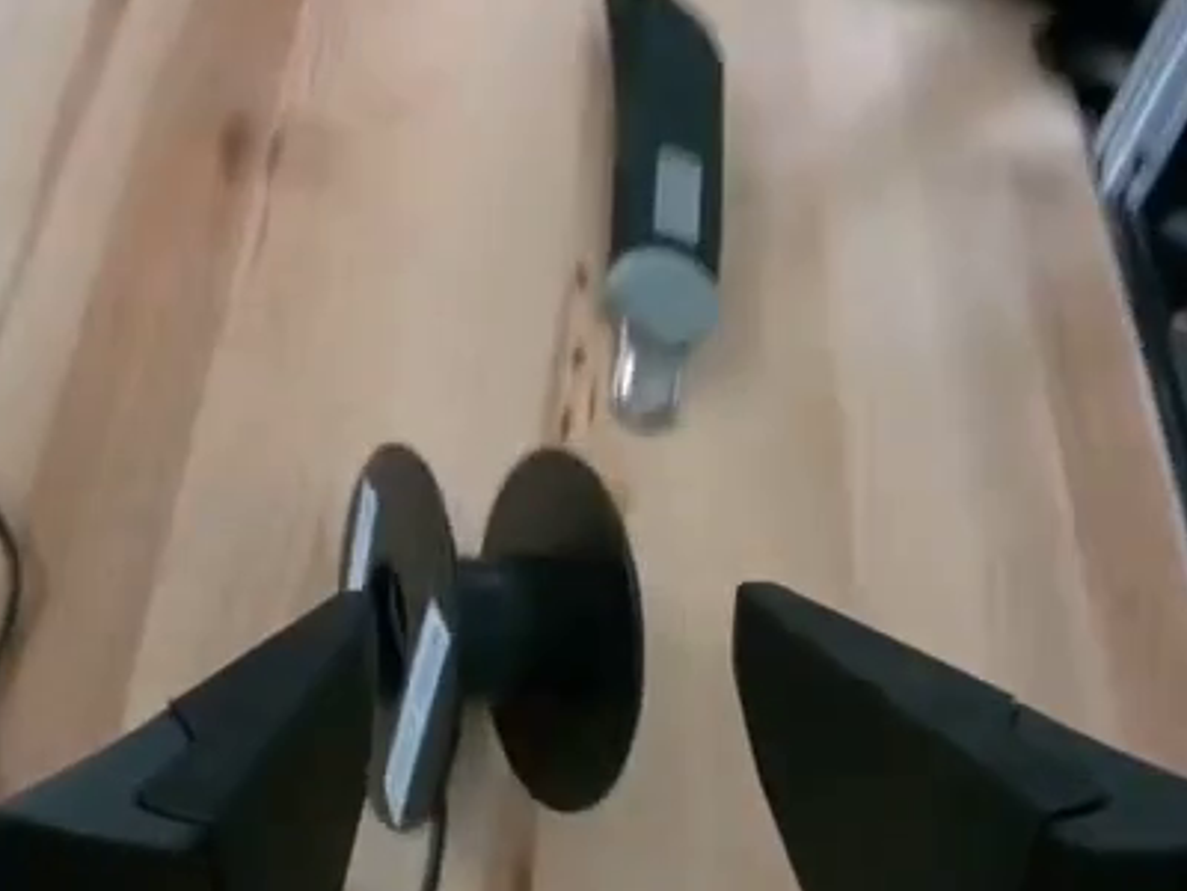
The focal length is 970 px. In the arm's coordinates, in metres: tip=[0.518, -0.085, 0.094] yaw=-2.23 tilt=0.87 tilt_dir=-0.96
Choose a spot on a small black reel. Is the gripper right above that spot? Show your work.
Small black reel: pixel (502, 634)
Where the gripper would land: (417, 724)
Offset right in the picture ≈ 0.016 m
Offset up in the picture ≈ 0.019 m
Picture right, in the arm's axes = (cos(yaw), sin(yaw)) = (cos(-2.23), sin(-2.23)) = (-0.612, -0.790)
Picture up, in the arm's axes = (-sin(yaw), cos(yaw)) = (0.790, -0.612)
Move = offset right × picture right + offset up × picture up = 0.016 × (-0.612, -0.790) + 0.019 × (0.790, -0.612) = (0.005, -0.024) m
Target = tip + move = (0.518, -0.085) + (0.005, -0.024) = (0.523, -0.109) m
Length of the move = √(0.005² + (-0.024)²) = 0.025 m
Lined up (within 0.02 m)? 0.025 ≥ 0.02, so no
